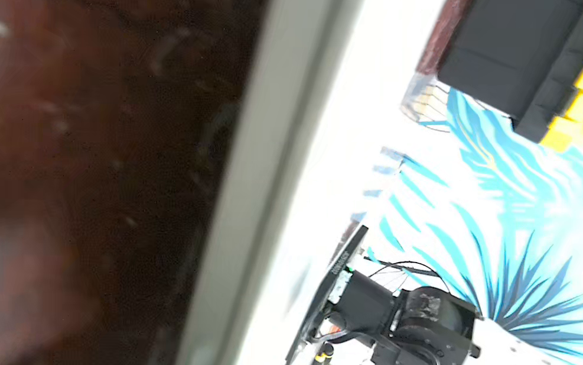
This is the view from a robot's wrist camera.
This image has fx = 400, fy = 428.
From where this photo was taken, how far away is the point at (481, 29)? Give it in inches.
roughly 16.9 in
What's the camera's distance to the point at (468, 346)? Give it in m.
roughly 0.394 m
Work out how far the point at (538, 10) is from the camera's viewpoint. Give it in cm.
roughly 39.6 cm
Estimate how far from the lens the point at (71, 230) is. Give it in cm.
roughly 6.4 cm
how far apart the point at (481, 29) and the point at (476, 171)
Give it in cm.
roughly 25.8 cm
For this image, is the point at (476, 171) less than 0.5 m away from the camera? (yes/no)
no
